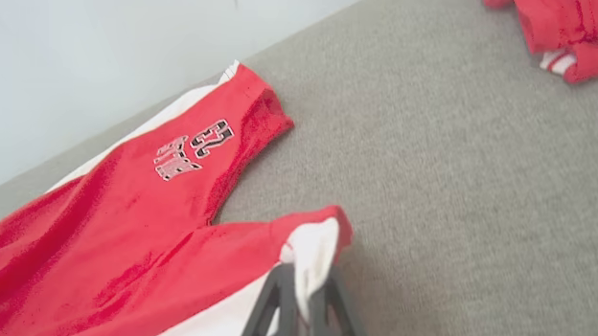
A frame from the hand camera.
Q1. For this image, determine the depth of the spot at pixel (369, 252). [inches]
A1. Close to 9.1 inches.

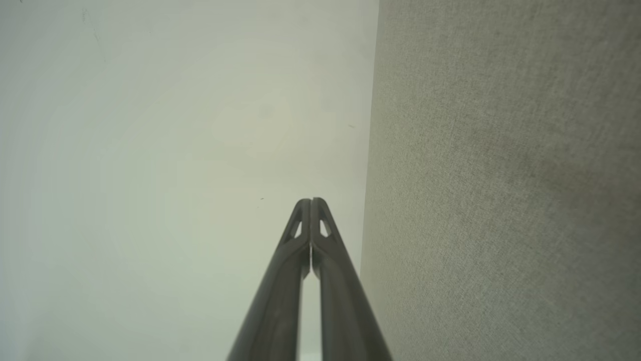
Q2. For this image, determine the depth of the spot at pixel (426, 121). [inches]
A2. Close to 8.9 inches.

